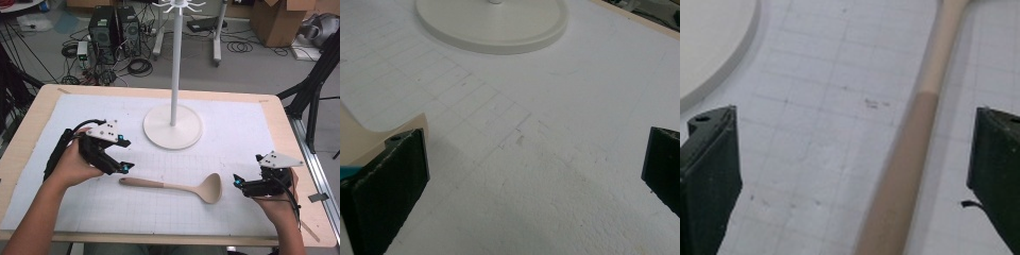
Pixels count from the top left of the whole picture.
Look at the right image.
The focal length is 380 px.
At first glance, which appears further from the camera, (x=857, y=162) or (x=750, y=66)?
(x=750, y=66)

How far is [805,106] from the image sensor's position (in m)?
0.250

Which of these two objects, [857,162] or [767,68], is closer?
[857,162]

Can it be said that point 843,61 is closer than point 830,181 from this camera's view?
No

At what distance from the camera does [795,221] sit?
8.48 inches

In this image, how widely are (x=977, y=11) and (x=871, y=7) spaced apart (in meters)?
0.080

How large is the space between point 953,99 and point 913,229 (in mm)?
91

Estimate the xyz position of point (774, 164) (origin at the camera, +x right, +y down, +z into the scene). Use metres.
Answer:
(-0.047, 0.022, 0.231)

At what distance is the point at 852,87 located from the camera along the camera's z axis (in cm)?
25.7

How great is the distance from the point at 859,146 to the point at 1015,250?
150 millimetres

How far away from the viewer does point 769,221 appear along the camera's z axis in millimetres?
215

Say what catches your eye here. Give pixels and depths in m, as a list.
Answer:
- ladle (935, 80): 0.240 m

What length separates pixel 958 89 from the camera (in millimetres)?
258

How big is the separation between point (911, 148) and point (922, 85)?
4.5 cm

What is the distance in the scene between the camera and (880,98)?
0.833 feet

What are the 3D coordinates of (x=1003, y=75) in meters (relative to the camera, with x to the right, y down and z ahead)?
(0.104, -0.036, 0.264)

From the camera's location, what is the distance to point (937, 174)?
0.231 m

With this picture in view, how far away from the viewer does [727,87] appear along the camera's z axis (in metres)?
0.255
